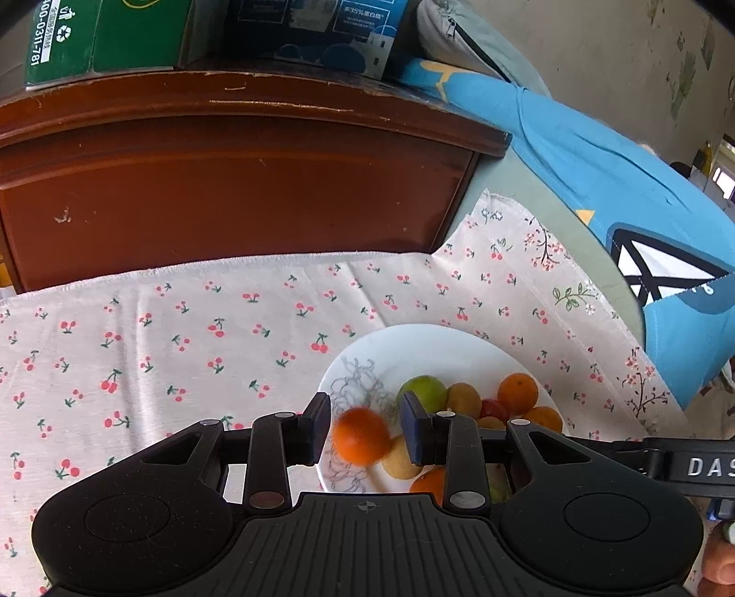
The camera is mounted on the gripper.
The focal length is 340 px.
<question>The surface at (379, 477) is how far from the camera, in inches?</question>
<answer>7.3</answer>
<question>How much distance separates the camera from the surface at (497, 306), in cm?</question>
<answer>33.7</answer>
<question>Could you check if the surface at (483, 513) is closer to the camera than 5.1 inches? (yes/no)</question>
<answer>Yes</answer>
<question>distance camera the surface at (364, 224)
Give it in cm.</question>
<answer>32.0</answer>
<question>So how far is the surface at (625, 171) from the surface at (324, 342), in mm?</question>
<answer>289</answer>
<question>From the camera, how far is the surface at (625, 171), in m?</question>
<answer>0.208</answer>
